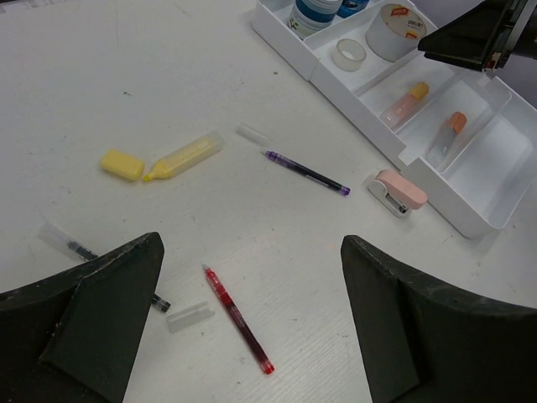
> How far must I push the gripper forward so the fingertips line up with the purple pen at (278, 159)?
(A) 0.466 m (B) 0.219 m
B
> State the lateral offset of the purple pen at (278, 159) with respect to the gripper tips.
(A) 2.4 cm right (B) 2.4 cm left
A
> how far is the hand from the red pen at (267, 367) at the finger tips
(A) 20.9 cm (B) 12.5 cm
A
